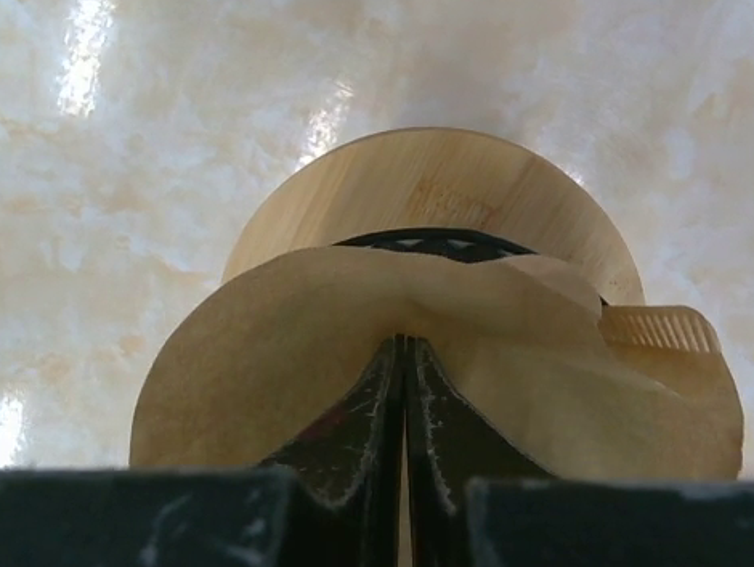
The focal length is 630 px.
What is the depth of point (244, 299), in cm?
10.5
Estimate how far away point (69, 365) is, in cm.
34.2
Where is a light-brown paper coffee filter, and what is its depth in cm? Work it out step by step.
Position in the image: (631, 403)
Edges: (159, 353), (726, 371)
Size in the image = √((726 - 159)² + (371 - 353)²) = 567 px
Actual size ≈ 9.0 cm
Distance = focal length · actual size / size in the image = 630 · 9.0 / 567 = 10.0 cm
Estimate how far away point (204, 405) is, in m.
0.11
